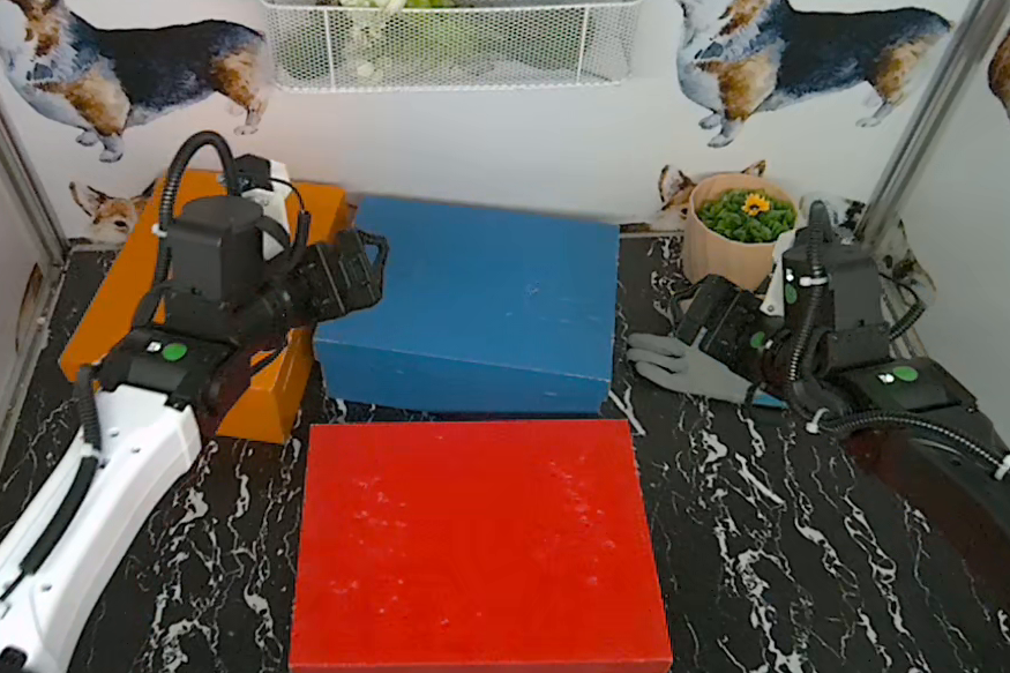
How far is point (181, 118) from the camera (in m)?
1.12
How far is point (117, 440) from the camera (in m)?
0.52
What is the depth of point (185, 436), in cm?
54.4
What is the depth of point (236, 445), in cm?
103.0
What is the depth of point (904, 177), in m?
1.17
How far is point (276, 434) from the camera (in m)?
1.00
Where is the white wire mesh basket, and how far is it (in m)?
(341, 14), 0.854 m
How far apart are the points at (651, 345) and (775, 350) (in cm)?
39.5
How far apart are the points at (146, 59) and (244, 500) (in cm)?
54.5
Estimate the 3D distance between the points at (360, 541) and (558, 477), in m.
0.21
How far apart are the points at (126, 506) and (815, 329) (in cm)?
48.5
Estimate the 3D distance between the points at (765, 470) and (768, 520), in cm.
6.3
